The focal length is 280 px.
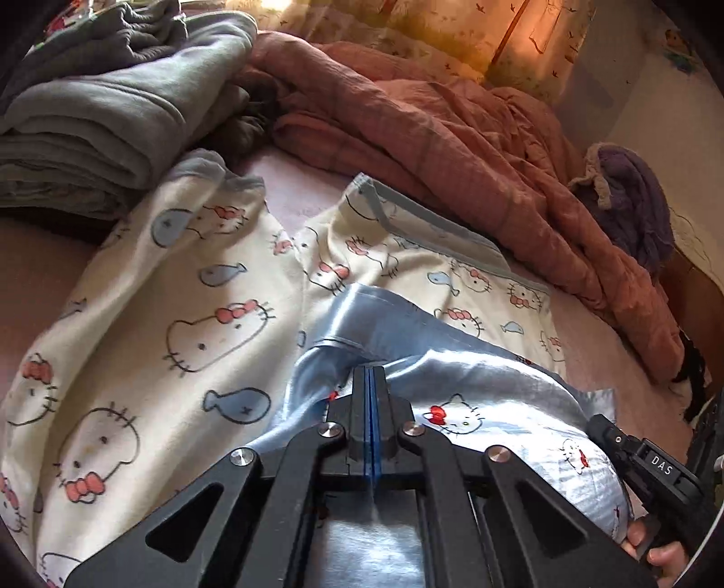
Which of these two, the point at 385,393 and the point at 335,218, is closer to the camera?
the point at 385,393

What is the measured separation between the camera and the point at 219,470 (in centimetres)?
5.8

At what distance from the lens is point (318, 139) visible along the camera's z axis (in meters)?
0.270

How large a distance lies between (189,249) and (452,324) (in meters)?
0.177

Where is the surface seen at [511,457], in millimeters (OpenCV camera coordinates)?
(43, 44, 61)

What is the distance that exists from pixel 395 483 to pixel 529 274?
35.3 centimetres

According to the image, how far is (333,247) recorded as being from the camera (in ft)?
0.597

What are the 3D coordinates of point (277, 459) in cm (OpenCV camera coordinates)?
(-2.4, 4.6, 6.9)

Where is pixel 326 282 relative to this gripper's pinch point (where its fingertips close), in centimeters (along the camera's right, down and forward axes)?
(-1.8, -4.5, 2.3)

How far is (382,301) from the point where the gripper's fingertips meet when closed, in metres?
0.037

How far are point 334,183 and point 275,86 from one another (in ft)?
0.529

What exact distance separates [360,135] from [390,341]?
9.95 inches

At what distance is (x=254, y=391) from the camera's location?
10.6 cm

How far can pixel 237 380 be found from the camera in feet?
0.334

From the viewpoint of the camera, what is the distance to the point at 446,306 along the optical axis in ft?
0.655

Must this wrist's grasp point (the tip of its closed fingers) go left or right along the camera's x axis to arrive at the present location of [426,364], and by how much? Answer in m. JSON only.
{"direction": "right", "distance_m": 0.030}

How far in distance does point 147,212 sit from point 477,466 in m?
0.156

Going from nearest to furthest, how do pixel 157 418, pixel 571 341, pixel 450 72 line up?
pixel 157 418, pixel 571 341, pixel 450 72

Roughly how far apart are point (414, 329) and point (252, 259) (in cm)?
9.9

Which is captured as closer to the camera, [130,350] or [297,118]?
[130,350]

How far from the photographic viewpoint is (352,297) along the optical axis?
0.422 ft

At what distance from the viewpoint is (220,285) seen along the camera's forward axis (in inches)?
5.23

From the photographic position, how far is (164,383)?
8.8cm

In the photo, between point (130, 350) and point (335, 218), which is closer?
point (130, 350)

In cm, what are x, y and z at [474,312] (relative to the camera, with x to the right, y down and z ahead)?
(9.1, 0.9, 20.8)

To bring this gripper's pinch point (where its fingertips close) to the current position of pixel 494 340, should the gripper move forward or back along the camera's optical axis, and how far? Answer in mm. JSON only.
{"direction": "forward", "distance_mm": 61}

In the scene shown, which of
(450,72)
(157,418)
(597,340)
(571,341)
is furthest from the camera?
(450,72)
